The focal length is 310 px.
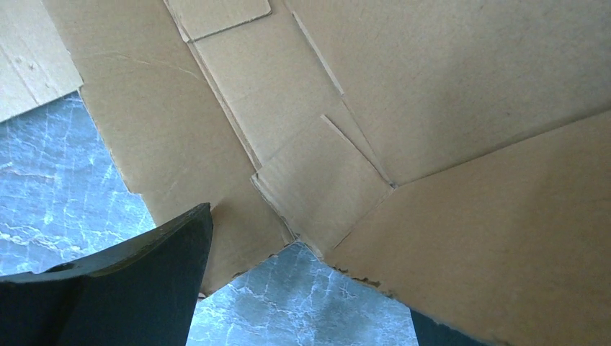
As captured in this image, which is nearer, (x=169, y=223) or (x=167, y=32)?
(x=169, y=223)

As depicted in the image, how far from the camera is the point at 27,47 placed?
0.18 metres

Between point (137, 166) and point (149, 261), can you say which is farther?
point (137, 166)

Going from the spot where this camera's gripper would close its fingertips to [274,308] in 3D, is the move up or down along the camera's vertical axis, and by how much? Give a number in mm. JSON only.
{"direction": "down", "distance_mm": 57}

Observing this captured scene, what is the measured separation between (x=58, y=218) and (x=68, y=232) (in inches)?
0.42

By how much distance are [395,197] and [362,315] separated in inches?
2.66

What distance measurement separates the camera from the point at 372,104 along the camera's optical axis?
0.518 ft

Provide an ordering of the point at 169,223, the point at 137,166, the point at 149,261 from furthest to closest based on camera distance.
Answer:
the point at 137,166 > the point at 169,223 > the point at 149,261

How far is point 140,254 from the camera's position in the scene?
86 mm

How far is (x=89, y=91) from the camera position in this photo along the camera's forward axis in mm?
163

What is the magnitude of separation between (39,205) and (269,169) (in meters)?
0.14

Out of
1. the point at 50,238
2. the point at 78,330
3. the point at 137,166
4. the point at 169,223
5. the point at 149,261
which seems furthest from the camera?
the point at 50,238

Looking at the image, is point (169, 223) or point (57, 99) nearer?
point (169, 223)

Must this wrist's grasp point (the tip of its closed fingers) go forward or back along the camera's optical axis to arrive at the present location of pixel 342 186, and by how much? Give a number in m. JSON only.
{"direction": "forward", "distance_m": 0.019}

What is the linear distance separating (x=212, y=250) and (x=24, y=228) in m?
0.12

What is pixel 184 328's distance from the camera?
4.47 inches

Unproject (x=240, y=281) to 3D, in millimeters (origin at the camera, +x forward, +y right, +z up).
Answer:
(172, -35, -60)

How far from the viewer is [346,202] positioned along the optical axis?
167 millimetres

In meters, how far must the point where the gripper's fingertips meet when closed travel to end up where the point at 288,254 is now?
0.04

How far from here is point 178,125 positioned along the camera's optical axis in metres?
0.17

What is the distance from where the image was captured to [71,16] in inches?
6.70

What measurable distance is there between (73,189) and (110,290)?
5.68 inches

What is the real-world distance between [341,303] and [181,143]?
122 mm

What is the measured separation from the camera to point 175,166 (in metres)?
0.16

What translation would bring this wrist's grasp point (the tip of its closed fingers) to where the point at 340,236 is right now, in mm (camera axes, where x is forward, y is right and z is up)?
(14, 21, -16)

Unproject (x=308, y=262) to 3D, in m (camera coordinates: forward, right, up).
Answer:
(0.172, 0.002, -0.049)

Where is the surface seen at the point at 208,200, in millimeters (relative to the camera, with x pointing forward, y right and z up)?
(162, -50, -13)
